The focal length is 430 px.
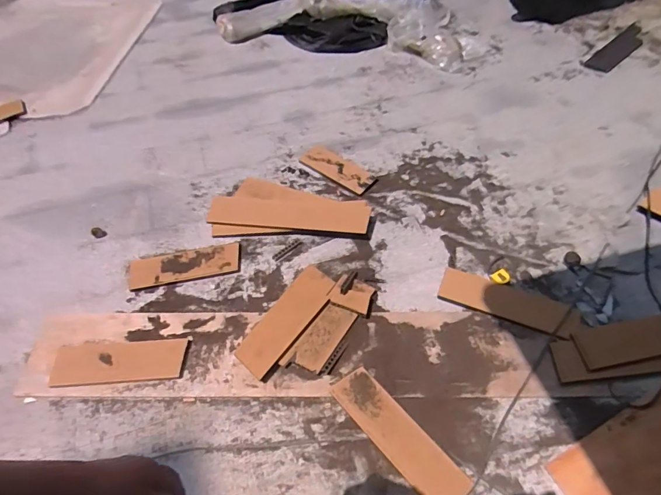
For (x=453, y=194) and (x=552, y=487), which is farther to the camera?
(x=453, y=194)

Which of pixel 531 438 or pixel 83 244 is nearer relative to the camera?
pixel 531 438

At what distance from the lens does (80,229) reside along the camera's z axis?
1.88 meters

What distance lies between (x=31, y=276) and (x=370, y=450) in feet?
4.87

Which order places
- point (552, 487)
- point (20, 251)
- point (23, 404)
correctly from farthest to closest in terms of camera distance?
point (20, 251), point (23, 404), point (552, 487)

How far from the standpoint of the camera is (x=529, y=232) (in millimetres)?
1924

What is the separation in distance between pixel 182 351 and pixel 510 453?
1.17 meters

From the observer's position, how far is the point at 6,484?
45.5 cm

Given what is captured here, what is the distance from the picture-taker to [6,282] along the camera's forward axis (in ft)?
5.65

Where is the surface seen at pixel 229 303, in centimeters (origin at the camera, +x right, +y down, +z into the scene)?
(-40.5, 22.4, 172.7)

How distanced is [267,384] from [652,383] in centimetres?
133.0

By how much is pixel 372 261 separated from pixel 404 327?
1.075 ft

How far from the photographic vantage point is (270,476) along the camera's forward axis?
1.33 metres

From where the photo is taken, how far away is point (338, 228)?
1900mm

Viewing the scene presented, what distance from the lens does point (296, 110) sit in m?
2.42

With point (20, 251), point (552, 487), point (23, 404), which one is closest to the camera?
point (552, 487)

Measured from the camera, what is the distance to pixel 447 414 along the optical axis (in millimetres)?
1445

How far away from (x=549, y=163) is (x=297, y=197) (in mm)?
1292

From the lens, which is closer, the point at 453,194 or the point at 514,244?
the point at 514,244

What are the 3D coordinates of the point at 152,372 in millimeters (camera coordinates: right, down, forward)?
(-636, 447, 1529)

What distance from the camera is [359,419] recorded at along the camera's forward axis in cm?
144.2

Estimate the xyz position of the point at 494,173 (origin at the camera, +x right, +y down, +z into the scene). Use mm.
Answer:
(825, -372, 2161)

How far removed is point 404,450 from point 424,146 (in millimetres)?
1497
